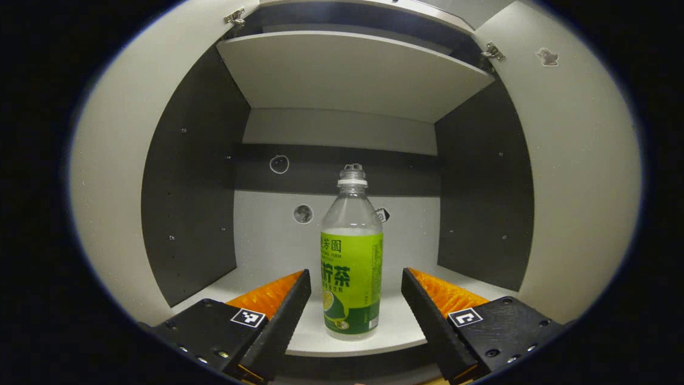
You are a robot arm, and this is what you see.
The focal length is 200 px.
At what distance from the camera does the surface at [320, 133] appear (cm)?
39.0 cm
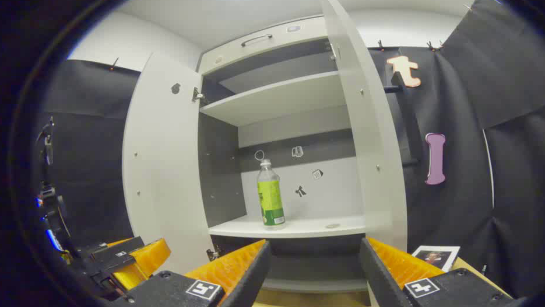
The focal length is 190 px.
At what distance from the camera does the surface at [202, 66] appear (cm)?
62.7 cm
